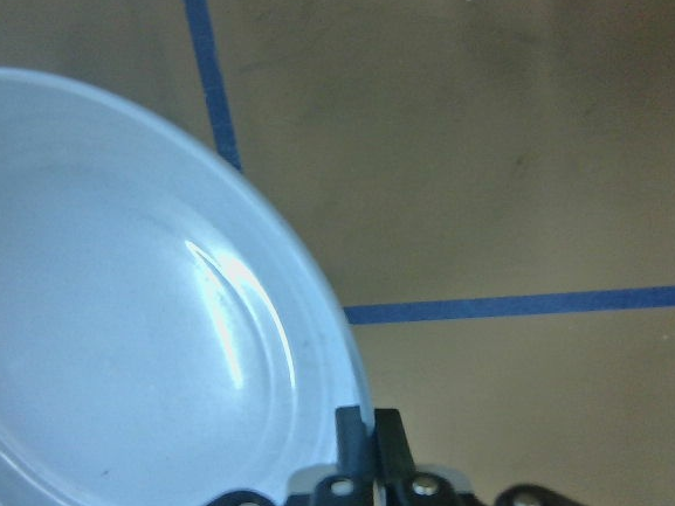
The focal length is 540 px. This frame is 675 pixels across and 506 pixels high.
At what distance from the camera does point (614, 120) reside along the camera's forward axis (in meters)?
0.216

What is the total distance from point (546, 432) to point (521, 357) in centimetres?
4.4

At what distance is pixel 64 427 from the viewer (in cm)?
21.7

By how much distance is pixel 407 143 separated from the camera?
0.231 metres

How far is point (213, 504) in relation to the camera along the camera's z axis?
108 mm

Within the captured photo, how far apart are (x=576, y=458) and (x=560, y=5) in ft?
0.683

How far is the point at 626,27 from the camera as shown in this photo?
20.4cm

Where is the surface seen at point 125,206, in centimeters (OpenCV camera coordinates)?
(-7.9, -1.7, 20.0)

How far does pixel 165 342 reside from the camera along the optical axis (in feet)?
0.696

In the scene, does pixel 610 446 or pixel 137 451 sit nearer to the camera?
pixel 137 451

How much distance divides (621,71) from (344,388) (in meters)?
0.160

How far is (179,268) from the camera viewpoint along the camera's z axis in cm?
20.9

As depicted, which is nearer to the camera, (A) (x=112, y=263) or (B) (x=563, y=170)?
(A) (x=112, y=263)

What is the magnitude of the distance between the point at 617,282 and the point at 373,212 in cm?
11.0

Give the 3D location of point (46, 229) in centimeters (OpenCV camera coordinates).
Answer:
(-10.7, -0.9, 19.8)

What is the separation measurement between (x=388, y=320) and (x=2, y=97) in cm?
18.0

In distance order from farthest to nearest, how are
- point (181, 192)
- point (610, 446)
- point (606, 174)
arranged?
point (610, 446), point (606, 174), point (181, 192)

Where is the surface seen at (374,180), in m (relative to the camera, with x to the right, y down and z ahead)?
(0.016, -0.032, 0.239)

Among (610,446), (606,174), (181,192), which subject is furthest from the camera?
(610,446)

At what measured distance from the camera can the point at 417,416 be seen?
0.276 meters

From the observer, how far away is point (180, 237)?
8.11 inches

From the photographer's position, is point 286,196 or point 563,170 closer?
point 563,170

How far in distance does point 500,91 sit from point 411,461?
153 mm
